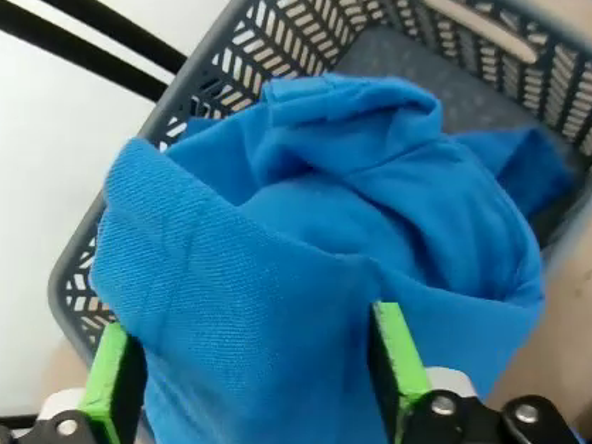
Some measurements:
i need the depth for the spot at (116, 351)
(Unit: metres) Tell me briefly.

In this image, the depth of the spot at (116, 351) is roughly 0.118 m.

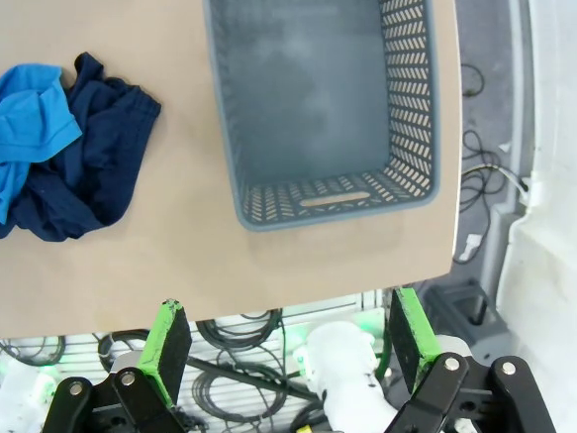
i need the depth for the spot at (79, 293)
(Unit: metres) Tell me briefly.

In this image, the depth of the spot at (79, 293) is roughly 0.508 m.

